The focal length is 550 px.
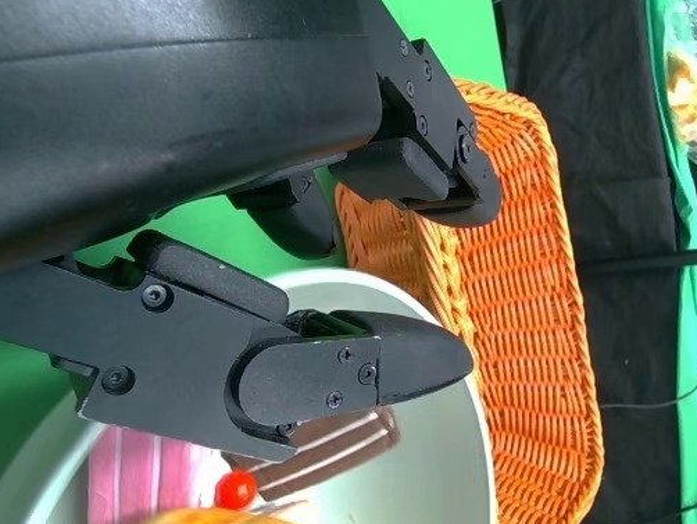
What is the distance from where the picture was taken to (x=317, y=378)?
0.364ft

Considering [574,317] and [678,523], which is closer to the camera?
[574,317]

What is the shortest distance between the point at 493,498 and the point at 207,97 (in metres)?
0.24

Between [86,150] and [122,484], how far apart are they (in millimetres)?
95

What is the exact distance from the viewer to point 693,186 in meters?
0.86

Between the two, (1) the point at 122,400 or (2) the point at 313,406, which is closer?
(1) the point at 122,400

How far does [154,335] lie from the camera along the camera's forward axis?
0.09 metres

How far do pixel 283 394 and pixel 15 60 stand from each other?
0.228 feet

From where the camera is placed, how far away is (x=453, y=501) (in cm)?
25.8

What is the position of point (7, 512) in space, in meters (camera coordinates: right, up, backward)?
(-0.077, -0.057, -0.126)

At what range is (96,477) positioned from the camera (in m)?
0.13

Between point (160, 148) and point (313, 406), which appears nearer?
point (160, 148)

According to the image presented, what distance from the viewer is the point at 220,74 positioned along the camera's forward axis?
0.07 metres

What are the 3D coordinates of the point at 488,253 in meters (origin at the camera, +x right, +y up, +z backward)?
(0.114, 0.007, -0.436)

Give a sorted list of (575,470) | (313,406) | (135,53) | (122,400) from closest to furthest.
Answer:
(135,53), (122,400), (313,406), (575,470)

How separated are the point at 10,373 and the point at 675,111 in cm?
94.7

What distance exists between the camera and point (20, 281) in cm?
8.1

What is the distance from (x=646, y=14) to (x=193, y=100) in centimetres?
95.9

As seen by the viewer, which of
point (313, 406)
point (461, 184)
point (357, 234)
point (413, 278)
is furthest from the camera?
point (357, 234)

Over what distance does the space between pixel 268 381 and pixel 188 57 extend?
59 mm

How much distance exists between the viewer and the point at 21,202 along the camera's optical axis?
0.06 metres

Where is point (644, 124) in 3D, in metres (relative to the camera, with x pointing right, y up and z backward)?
(0.465, 0.216, -0.821)

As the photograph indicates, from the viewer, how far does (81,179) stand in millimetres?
67
